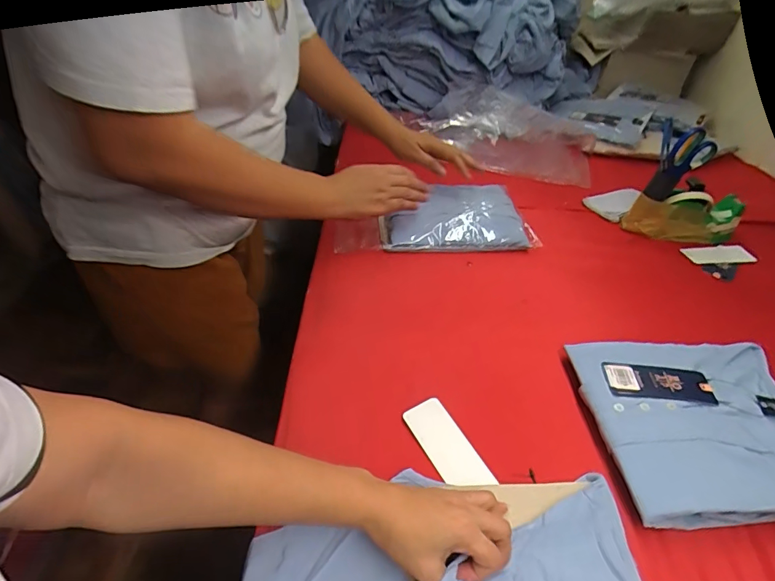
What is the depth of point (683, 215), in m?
0.762
